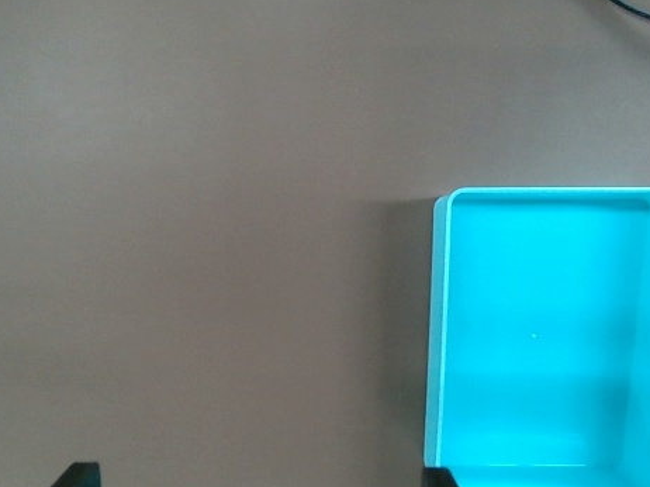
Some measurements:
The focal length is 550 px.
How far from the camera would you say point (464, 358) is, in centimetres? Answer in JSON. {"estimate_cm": 59.3}
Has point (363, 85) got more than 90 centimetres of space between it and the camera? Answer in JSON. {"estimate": false}
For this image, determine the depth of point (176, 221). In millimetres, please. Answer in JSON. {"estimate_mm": 571}
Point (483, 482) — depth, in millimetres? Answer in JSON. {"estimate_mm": 580}
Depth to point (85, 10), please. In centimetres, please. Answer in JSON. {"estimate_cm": 54.6}
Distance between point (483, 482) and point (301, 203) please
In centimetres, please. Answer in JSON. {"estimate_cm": 35.9}
